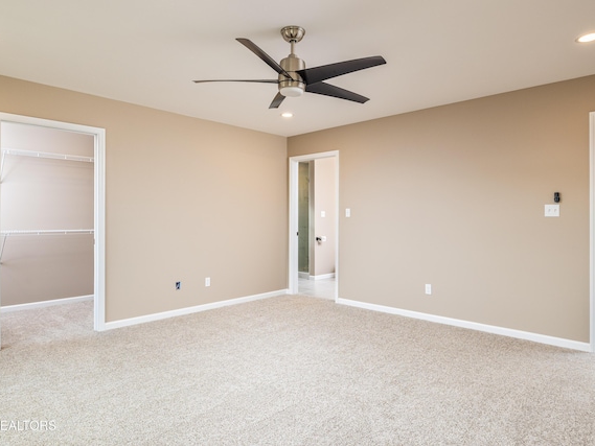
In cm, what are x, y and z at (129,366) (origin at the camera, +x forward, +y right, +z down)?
(304, -138, 118)

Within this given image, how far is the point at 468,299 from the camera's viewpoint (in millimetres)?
4110

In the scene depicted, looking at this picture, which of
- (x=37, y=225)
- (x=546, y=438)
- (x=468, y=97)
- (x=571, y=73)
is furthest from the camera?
(x=37, y=225)

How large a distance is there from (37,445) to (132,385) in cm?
73

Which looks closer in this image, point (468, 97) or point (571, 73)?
point (571, 73)

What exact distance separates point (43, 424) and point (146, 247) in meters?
2.39

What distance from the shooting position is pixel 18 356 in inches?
128

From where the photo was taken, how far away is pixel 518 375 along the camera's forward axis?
2882mm

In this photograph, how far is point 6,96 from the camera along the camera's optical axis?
134 inches

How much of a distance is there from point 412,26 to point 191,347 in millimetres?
3221

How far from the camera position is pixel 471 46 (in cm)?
278

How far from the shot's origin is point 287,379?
2789mm

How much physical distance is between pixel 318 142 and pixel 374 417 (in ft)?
13.4

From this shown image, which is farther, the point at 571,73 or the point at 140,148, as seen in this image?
the point at 140,148

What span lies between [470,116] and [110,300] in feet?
14.6

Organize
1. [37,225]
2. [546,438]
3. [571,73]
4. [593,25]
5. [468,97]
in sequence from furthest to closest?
1. [37,225]
2. [468,97]
3. [571,73]
4. [593,25]
5. [546,438]

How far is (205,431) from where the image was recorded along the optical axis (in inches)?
82.7

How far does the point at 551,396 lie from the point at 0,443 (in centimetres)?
338

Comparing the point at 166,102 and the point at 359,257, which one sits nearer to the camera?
the point at 166,102

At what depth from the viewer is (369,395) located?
2541mm

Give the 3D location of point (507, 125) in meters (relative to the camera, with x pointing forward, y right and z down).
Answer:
(3.82, 2.16, -1.00)

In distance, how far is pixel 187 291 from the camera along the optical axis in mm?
4740

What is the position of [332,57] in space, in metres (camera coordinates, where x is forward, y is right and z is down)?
(3.01, 0.28, -1.34)
